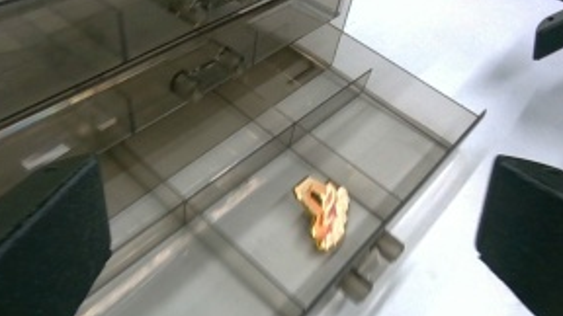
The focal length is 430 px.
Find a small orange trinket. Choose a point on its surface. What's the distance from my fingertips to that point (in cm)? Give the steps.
Where the fingertips would meet: at (299, 200), depth ≈ 11.2 cm
Small orange trinket: at (321, 215), depth ≈ 19.0 cm
Ahead = object depth - fingertip depth = 19.0 - 11.2 = 7.8 cm
Right of the fingertips ≈ 1.7 cm
Down from the fingertips ≈ 0.8 cm
Distance = √(ahead² + right² + down²) = √(7.8² + 1.7² + 0.8²) = 8.0 cm
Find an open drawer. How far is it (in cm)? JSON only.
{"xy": [395, 135], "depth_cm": 24.7}
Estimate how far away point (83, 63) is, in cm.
13.0
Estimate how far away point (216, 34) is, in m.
0.169
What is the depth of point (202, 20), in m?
0.144
